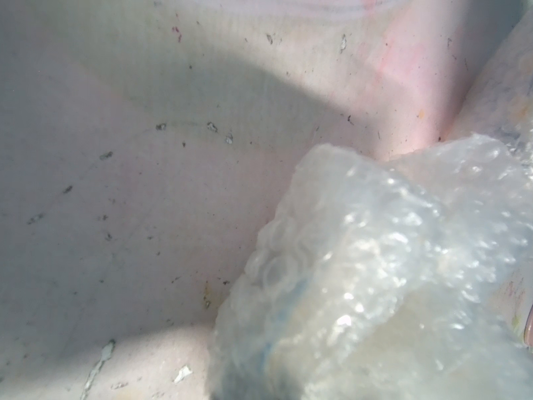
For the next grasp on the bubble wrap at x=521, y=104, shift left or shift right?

right

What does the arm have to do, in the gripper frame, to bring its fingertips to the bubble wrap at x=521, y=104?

right: 16.8 centimeters, up: 8.1 centimeters, forward: 9.2 centimeters

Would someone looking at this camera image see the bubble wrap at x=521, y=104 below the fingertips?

no

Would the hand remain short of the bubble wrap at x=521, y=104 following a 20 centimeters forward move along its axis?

no

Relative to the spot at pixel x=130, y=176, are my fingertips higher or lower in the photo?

lower

